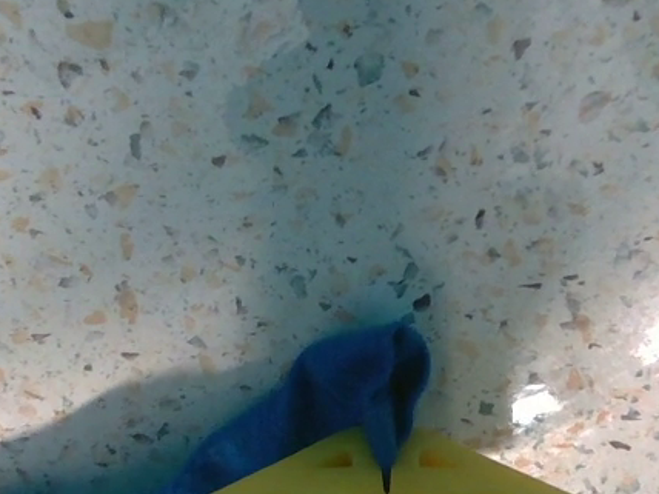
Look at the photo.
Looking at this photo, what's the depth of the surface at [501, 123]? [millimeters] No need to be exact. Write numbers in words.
Seventy-eight millimetres.

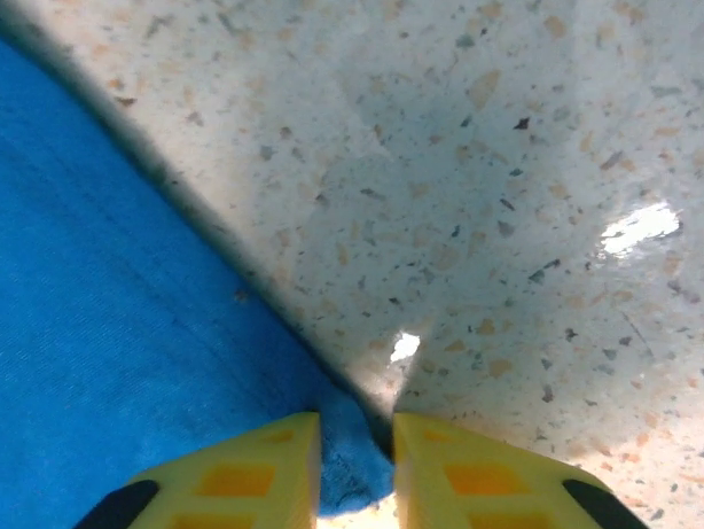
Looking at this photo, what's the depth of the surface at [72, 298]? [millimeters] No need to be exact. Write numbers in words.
Eighty-seven millimetres.

